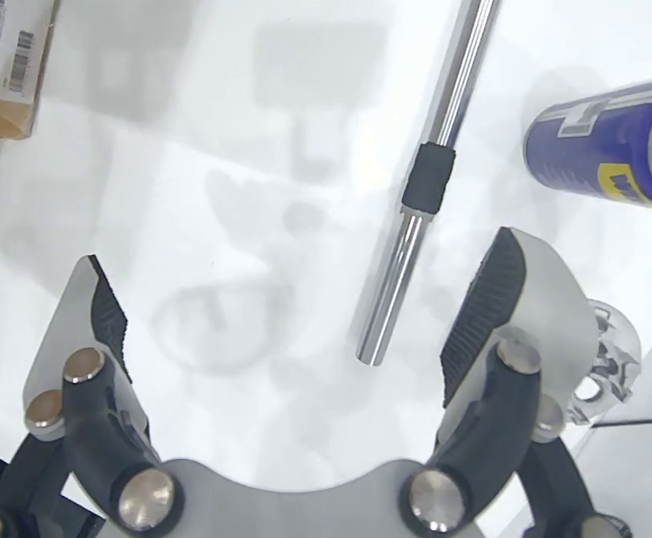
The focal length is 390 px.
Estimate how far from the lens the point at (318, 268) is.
Roughly 231 millimetres.
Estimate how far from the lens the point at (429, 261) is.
Roughly 222 millimetres.
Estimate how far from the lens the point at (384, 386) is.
Roughly 250 millimetres.
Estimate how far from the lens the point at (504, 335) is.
Roughly 84 millimetres.
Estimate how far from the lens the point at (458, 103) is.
Roughly 185 millimetres.
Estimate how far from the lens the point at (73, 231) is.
Roughly 237 millimetres.
